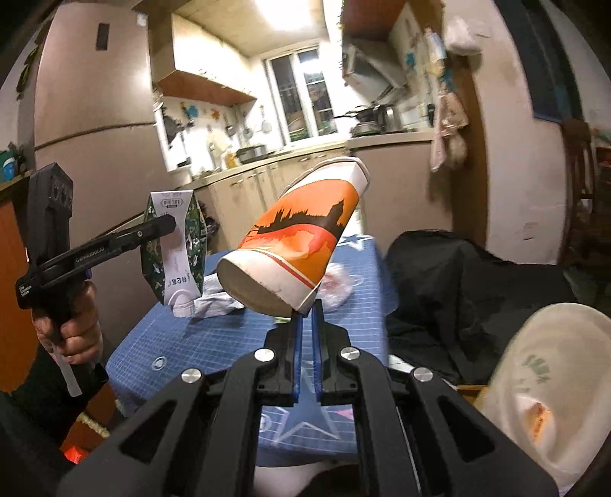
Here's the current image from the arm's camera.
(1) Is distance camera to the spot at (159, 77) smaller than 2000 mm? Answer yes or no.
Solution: Yes.
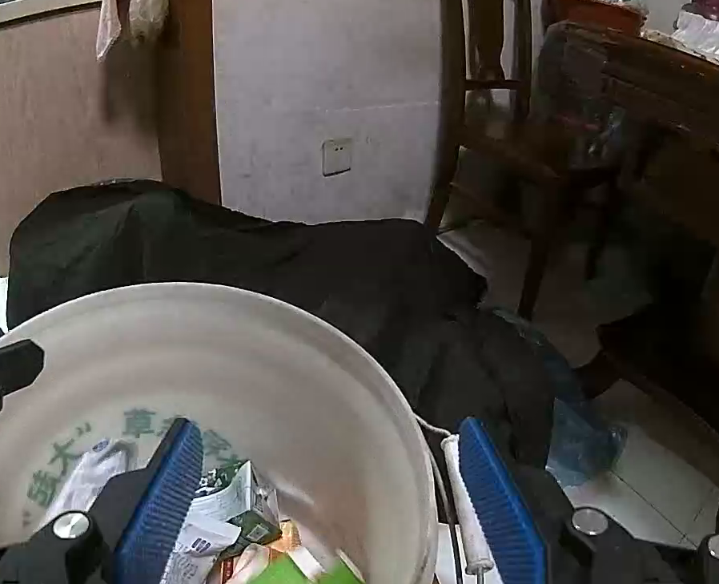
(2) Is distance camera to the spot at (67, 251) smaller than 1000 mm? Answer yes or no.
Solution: Yes.
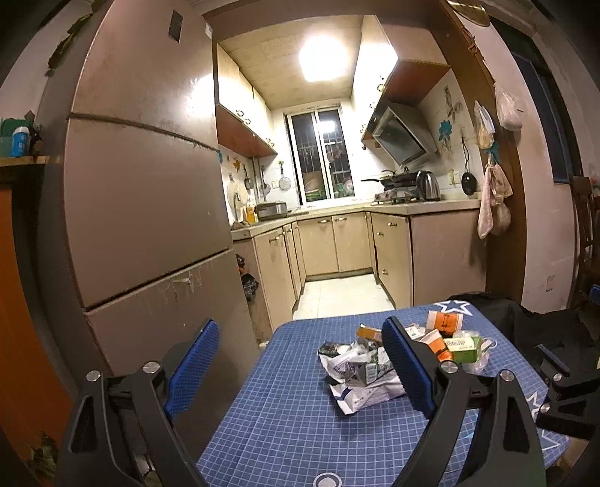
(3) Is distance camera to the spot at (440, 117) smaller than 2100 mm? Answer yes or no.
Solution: Yes.
